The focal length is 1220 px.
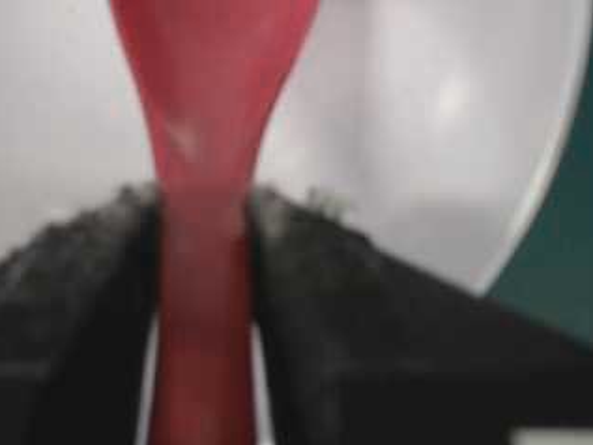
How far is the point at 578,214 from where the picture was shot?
0.849 feet

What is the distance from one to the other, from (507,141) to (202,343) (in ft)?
0.209

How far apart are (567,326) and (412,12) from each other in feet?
0.279

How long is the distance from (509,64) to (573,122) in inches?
2.65

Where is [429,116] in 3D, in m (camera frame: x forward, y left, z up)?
(0.210, -0.023, 0.018)

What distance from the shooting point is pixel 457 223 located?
7.70 inches

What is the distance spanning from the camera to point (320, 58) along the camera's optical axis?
0.763ft

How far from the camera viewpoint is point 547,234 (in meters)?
0.260

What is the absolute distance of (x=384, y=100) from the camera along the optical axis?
0.220 meters

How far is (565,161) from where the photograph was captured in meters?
0.256

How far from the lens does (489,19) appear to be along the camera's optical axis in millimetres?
198

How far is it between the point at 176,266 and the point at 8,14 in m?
0.098

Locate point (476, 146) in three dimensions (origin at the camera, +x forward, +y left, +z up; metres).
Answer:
(0.197, -0.029, 0.012)

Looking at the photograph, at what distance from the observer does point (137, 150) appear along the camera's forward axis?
24.1 cm

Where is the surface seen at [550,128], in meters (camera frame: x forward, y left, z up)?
(0.180, -0.037, 0.014)

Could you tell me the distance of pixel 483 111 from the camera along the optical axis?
7.75 inches
